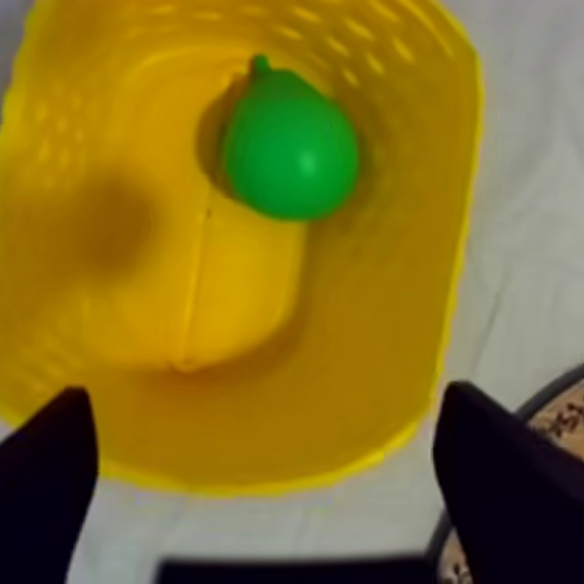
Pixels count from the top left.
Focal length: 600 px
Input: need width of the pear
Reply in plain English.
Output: 6.4 centimetres wide.
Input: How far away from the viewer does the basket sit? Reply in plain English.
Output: Its depth is about 26.7 centimetres.
